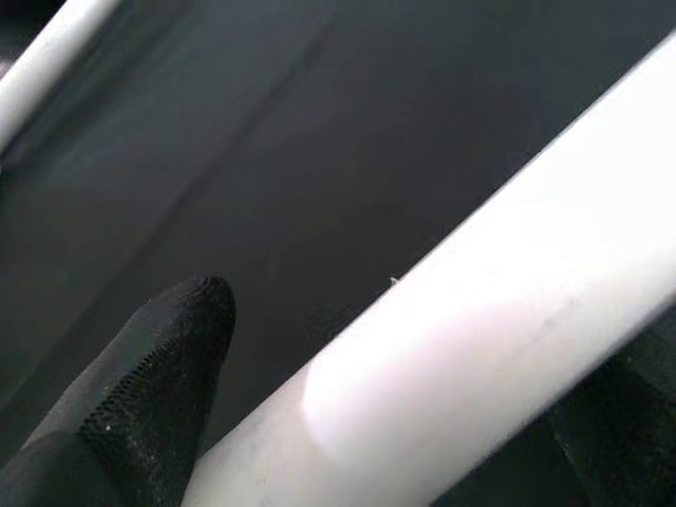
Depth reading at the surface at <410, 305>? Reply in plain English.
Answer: 6.9 centimetres or so.
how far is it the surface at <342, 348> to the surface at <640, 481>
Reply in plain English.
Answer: Around 4.7 centimetres.
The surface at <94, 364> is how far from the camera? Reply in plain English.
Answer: 6.6 centimetres, roughly.
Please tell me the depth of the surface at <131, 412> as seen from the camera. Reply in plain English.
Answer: 6.1 centimetres, roughly.
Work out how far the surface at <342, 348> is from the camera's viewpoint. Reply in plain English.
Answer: I'd estimate 7.4 centimetres.
